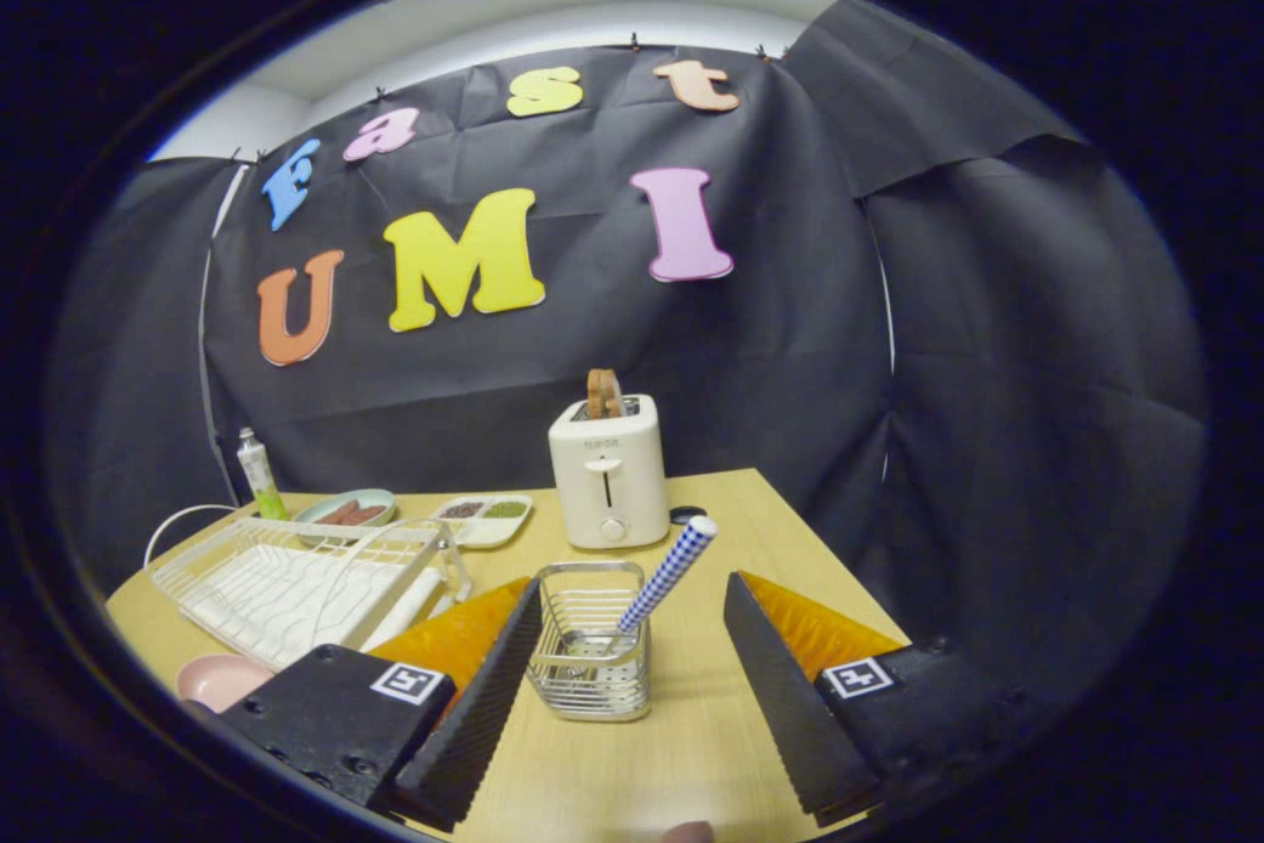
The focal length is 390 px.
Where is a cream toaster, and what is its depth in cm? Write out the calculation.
Pixel: (607, 458)
Edges: (555, 480), (662, 466)
Size in pixels = sqrt((662 - 555)**2 + (480 - 466)**2) = 108 px
Physical size ~ 11.2 cm
Depth = focal length * physical size / size in pixels = 390 * 11.2 / 108 = 40.4 cm
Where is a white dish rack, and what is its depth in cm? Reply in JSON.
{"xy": [327, 588], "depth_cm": 31.1}
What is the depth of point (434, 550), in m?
0.32
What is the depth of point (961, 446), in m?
0.53
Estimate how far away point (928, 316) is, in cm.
56.6
